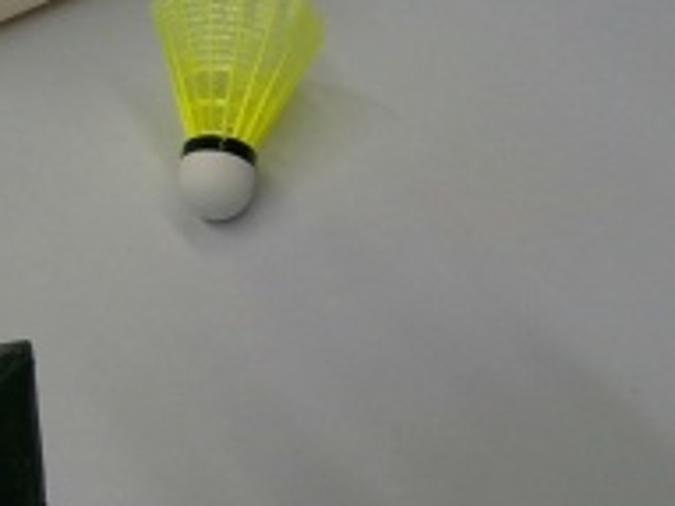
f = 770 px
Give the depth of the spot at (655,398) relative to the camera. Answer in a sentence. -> The camera is 0.24 metres from the spot at (655,398).
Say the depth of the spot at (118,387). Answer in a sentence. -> I'd estimate 0.24 metres.
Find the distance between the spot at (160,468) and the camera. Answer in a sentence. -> That's 0.22 metres.
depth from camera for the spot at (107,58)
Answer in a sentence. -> It's 0.33 metres away.
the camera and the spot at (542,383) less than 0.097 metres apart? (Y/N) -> N
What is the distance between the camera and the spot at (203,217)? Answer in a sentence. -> The spot at (203,217) sits about 0.27 metres away.
